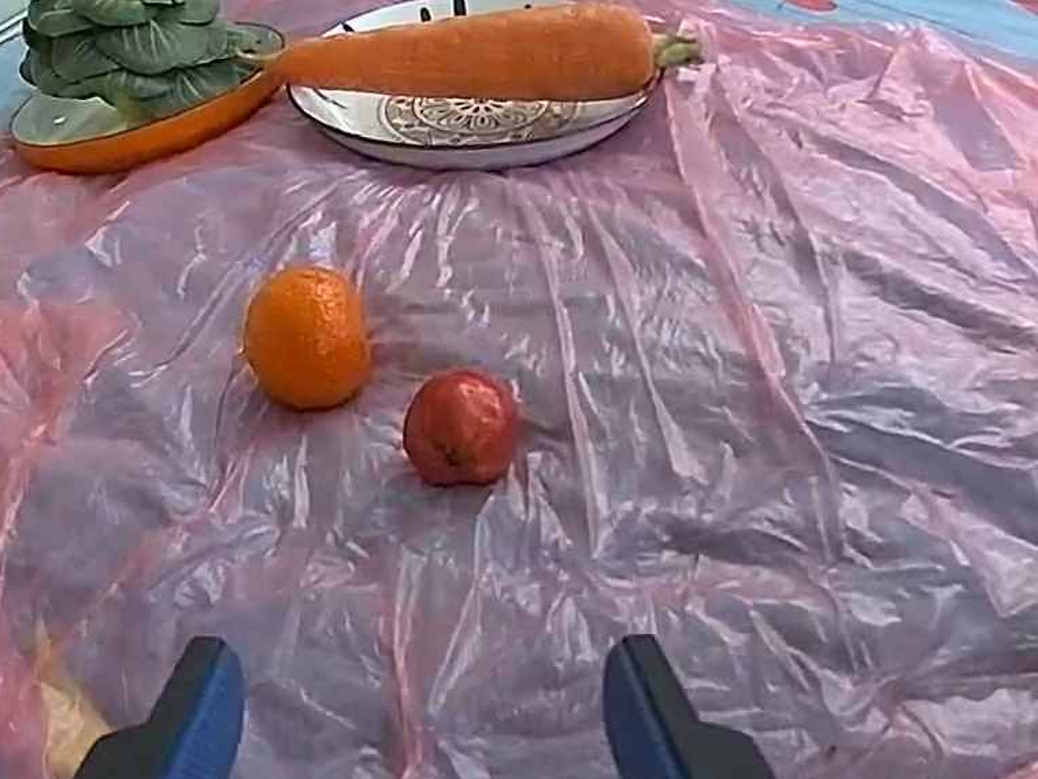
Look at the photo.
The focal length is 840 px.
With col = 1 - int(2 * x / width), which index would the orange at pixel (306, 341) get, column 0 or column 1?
column 1
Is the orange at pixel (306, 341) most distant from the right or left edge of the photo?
right
